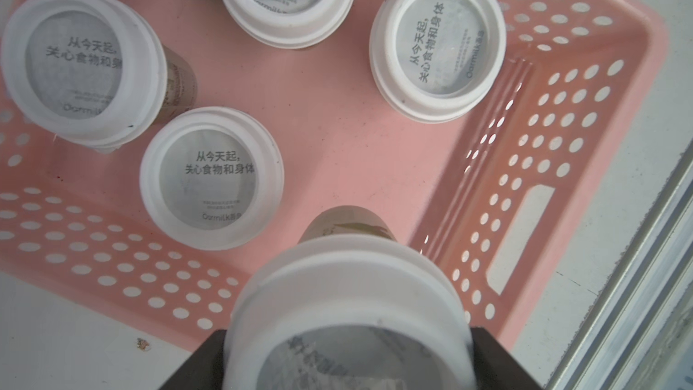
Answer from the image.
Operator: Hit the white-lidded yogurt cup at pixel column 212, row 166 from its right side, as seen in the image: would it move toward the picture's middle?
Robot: no
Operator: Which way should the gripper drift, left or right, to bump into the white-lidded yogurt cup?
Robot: left
